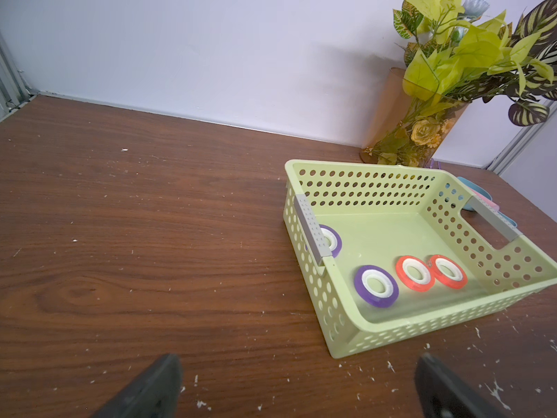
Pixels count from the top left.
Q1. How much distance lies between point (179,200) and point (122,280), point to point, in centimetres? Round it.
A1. about 12 cm

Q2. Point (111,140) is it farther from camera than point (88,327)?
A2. yes

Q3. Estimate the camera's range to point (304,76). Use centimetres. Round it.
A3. about 50 cm

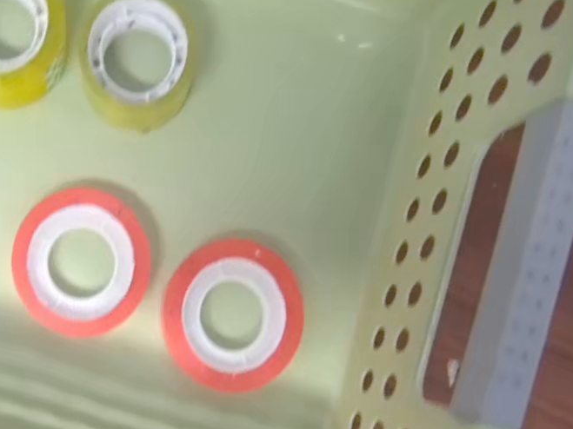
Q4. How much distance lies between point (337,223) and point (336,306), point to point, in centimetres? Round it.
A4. about 3 cm

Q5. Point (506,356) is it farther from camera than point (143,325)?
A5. no

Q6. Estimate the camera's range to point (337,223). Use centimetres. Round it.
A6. about 26 cm

